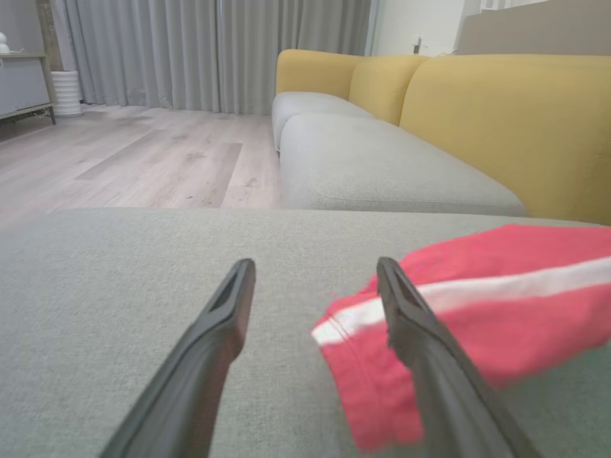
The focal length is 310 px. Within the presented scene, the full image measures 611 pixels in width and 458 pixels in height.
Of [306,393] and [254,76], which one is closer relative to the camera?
[306,393]

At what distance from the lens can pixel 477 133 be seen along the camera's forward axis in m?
1.006

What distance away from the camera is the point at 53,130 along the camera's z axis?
2310mm

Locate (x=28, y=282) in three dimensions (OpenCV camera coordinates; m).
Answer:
(-0.269, 0.052, 0.298)

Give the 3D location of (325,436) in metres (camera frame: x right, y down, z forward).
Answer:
(0.013, 0.132, 0.189)

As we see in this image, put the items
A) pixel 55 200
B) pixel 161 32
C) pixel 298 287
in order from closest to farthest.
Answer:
pixel 298 287 → pixel 55 200 → pixel 161 32

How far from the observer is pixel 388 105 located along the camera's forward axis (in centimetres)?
175.9

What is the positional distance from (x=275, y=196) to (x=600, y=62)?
1.196m

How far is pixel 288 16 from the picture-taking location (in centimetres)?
324.9

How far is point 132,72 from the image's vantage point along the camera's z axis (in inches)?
131.80

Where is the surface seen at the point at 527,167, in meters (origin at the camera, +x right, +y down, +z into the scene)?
(0.583, -0.162, 0.792)

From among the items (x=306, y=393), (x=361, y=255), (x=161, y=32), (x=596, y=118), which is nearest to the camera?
(x=306, y=393)

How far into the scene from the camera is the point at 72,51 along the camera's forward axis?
125.53 inches

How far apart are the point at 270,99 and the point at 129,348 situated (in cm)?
369.4

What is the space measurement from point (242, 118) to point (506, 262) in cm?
338.3

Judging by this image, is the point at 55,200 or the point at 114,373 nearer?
the point at 114,373

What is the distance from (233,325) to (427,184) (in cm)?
72.7

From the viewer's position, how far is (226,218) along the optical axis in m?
0.446

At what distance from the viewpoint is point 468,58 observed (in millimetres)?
1175

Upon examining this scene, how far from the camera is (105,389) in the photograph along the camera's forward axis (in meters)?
0.205

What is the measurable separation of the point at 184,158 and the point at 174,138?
20.43 inches

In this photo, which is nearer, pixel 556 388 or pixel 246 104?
pixel 556 388

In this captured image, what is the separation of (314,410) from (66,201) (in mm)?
1498
